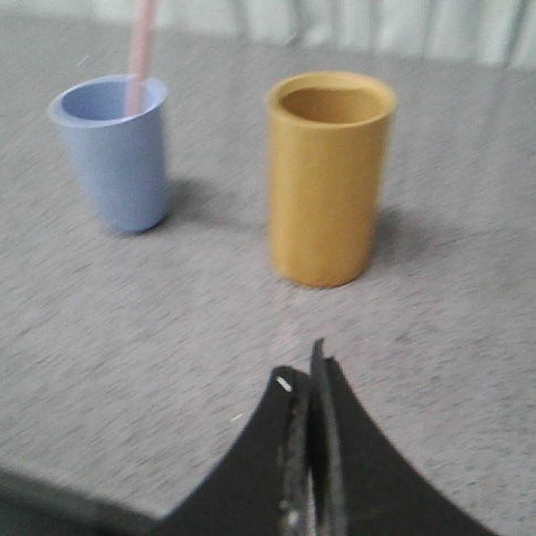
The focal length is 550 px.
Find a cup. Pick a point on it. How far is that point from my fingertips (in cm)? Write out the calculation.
Where the fingertips would meet: pixel (310, 406), depth ≈ 11.7 cm
Cup: pixel (115, 151), depth ≈ 39.5 cm
Forward = object depth - fingertip depth = 39.5 - 11.7 = 27.8 cm
Right of the fingertips ≈ -13.3 cm
Down from the fingertips ≈ -10.6 cm
Distance = sqrt(forward^2 + right^2 + down^2) = sqrt(27.8^2 + (-13.3)^2 + (-10.6)^2) = 32.6 cm
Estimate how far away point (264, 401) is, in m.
0.096
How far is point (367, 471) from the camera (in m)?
0.074
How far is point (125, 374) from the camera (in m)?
0.350
